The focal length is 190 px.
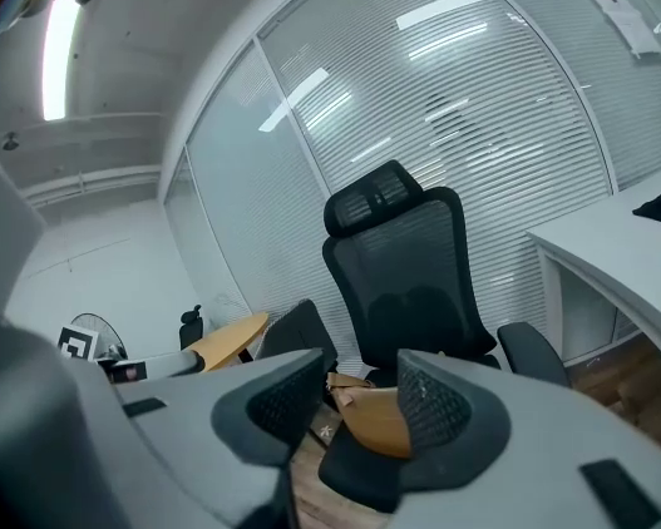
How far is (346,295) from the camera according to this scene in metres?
0.726

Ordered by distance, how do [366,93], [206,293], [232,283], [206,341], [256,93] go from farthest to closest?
[206,293] > [232,283] > [206,341] > [256,93] > [366,93]

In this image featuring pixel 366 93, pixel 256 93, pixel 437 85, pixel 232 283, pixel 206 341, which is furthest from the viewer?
pixel 232 283

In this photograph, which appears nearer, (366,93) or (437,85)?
(437,85)

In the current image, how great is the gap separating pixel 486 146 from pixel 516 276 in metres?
0.488

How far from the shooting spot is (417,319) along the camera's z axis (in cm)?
57.4

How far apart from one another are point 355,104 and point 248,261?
1.128 m

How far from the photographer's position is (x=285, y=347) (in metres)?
0.696

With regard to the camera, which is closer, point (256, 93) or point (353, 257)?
point (353, 257)

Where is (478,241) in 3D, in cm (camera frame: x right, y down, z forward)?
(52.9, -7.9, 55.6)

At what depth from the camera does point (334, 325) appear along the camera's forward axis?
1063 millimetres

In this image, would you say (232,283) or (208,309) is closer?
(232,283)

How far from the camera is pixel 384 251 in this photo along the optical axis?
0.629 meters

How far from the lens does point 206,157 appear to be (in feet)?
4.053

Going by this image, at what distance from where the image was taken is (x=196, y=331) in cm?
170.4

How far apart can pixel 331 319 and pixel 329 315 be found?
2.6 cm

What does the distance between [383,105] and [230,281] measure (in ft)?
5.283

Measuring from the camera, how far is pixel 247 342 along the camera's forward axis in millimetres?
899

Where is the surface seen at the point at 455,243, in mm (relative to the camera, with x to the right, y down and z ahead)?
(369, -58, 484)

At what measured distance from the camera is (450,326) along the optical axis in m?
0.514

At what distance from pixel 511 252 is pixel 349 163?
0.719m

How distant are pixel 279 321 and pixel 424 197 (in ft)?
2.183

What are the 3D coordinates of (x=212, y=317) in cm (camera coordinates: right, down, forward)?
(-143.1, 64.9, 211.8)
